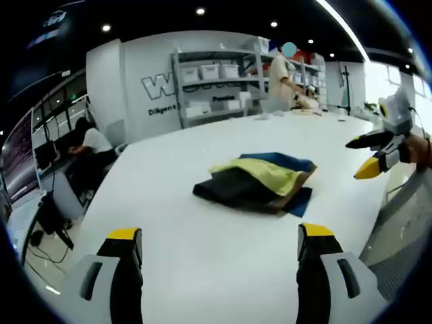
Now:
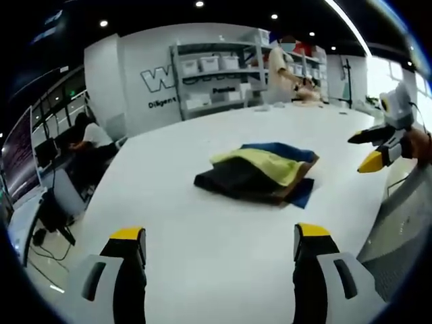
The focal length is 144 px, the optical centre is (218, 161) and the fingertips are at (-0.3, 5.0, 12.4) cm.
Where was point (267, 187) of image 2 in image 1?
[265, 197]
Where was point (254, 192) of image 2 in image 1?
[252, 201]
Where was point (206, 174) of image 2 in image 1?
[204, 184]
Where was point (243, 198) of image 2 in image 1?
[241, 207]
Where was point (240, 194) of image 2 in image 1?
[238, 203]
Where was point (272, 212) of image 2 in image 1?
[270, 222]
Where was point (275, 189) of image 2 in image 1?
[273, 199]
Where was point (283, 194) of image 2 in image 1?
[281, 204]
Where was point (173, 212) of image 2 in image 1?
[172, 220]
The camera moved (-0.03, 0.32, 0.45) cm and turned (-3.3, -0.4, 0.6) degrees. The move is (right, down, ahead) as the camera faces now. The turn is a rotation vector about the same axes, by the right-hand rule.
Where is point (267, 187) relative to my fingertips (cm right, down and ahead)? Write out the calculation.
Same point in image 1: (265, 197)
Lens distortion: small
With the camera's turn undone = (265, 197) rotated by (3.3, 0.4, -0.6) degrees = (266, 188)
Parallax in x = 266 - 267 = -1 px, too small to triangulate
Depth ≈ 26.3 cm
Right of the camera ≈ 9.3 cm
Down from the camera ≈ 5.0 cm
Offset = (right, down, depth) - fingertips = (9.3, 5.0, 26.3) - (-0.3, 5.0, 12.4) = (9.6, 0.0, 13.9) cm
If I closed now, would that point be between the fingertips? no
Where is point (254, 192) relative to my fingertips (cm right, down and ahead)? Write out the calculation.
Same point in image 1: (252, 201)
Lens distortion: small
With the camera's turn undone = (252, 201) rotated by (3.3, 0.4, -0.6) degrees = (253, 192)
Parallax in x = 253 - 254 = -1 px, too small to triangulate
Depth ≈ 26.2 cm
Right of the camera ≈ 6.8 cm
Down from the camera ≈ 5.7 cm
Offset = (right, down, depth) - fingertips = (6.8, 5.7, 26.2) - (-0.3, 5.0, 12.4) = (7.1, 0.7, 13.8) cm
If I closed now, would that point be between the fingertips? no
